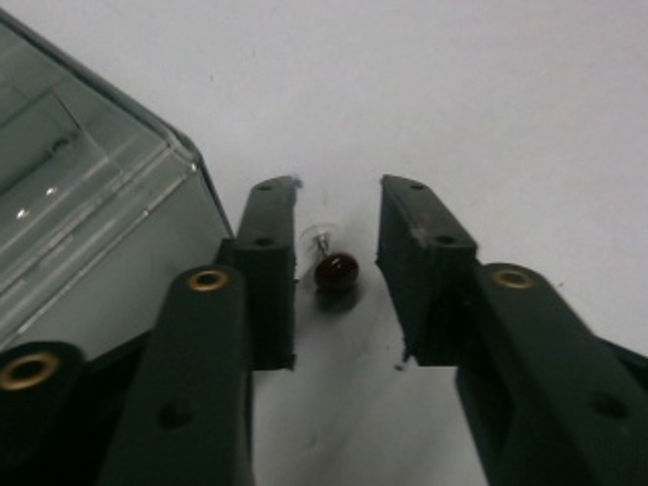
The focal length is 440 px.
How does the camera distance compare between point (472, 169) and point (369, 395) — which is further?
point (472, 169)

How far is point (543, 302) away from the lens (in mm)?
68

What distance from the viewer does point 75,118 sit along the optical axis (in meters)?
0.14

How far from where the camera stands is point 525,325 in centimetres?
6.4

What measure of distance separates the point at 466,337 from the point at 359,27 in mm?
120

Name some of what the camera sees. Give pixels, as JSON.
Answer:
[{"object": "clear compartment box", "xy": [15, 193]}]

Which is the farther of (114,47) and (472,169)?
(114,47)

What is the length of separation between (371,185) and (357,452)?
2.71 inches

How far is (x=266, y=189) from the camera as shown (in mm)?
97

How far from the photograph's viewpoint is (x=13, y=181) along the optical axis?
129mm

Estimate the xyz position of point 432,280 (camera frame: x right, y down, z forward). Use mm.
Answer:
(19, 6, 76)

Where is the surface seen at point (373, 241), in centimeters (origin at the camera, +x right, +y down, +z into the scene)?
(1.3, 0.0, 11.7)

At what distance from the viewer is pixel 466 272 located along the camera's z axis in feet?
0.25

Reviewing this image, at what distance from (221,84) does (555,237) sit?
0.11 meters

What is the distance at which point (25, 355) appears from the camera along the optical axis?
58mm

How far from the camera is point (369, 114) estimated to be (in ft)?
0.45

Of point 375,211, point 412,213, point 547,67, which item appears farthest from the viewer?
point 547,67

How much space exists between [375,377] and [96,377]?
62 millimetres
